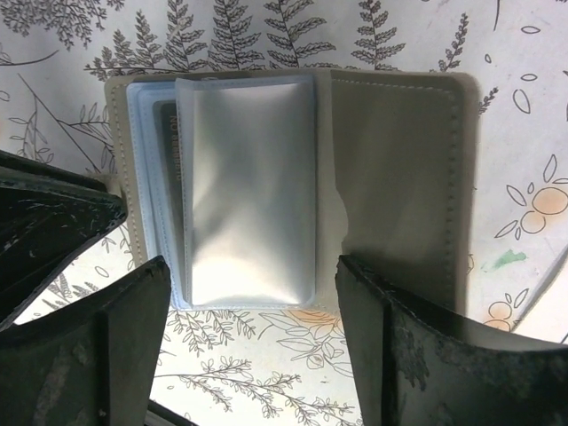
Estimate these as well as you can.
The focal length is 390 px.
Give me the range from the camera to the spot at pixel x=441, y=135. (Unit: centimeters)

Approx. 9.8 cm.

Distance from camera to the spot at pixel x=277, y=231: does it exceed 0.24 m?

Nope.

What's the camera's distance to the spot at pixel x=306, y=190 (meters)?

Approx. 0.144 m.

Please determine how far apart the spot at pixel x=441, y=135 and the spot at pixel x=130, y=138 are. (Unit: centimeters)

Approx. 11.5 cm.

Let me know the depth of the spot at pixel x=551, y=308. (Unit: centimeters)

Approx. 16.9 cm.

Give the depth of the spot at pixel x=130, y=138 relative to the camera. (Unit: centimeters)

Approx. 15.1 cm.

